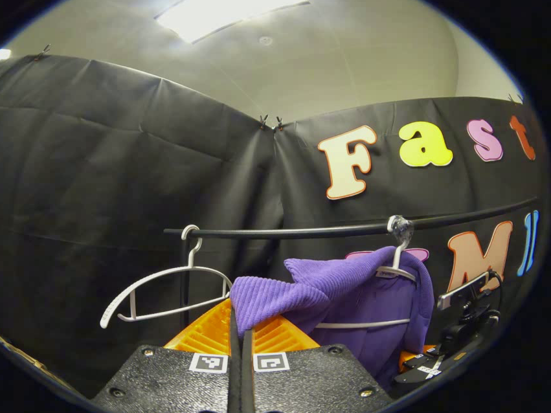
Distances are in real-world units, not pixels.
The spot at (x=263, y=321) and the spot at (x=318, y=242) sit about 28 inches from each other.
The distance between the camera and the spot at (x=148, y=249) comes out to 18 inches.
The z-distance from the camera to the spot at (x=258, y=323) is 4 inches.
